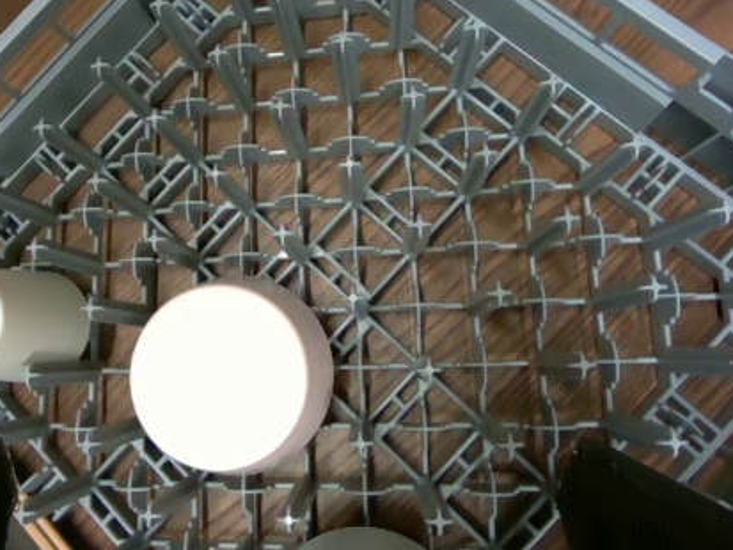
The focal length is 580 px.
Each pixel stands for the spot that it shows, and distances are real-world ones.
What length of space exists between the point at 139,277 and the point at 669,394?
1.126ft

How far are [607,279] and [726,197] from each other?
0.085 metres

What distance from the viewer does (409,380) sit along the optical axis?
1.235 feet

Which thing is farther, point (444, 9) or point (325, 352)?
point (444, 9)

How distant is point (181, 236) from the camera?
1.299 ft

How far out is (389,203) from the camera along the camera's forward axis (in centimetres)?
39.2

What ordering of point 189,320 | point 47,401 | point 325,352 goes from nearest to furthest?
point 189,320
point 325,352
point 47,401

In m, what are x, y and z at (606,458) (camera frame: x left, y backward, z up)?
(-0.034, -0.090, -0.027)

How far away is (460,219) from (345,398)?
13.9 centimetres

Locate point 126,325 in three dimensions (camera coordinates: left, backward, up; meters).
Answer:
(0.170, -0.391, -0.036)

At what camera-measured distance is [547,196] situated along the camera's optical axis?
39.2 centimetres

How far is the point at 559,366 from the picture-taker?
368 millimetres

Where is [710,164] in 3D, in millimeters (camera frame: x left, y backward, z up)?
(-204, -374, 67)

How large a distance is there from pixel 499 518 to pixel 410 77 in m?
0.295

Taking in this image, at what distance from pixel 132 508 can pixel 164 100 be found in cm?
29.1

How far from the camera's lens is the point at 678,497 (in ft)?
0.254

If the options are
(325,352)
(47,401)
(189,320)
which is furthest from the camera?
(47,401)

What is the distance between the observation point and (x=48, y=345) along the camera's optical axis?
326 mm

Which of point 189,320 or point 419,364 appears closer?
point 189,320

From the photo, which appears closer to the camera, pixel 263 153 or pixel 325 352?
pixel 325 352

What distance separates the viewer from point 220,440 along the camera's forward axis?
0.972ft

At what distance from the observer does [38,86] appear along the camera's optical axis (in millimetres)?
355

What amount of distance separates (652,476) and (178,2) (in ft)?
1.427
